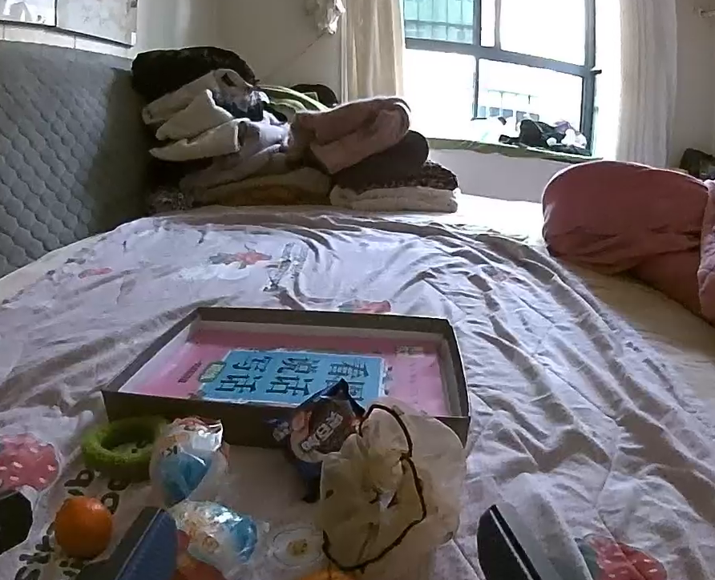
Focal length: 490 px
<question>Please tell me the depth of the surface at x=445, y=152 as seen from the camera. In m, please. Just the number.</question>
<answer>2.975</answer>
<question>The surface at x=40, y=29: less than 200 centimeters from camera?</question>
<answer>Yes.</answer>
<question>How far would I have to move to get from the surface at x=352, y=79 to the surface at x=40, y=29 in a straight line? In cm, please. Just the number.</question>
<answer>181.8</answer>
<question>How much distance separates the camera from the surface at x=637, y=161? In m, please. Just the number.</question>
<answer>2.687</answer>
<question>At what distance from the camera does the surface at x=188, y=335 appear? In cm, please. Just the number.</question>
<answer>55.1</answer>
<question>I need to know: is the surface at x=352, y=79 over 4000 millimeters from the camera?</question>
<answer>No.</answer>
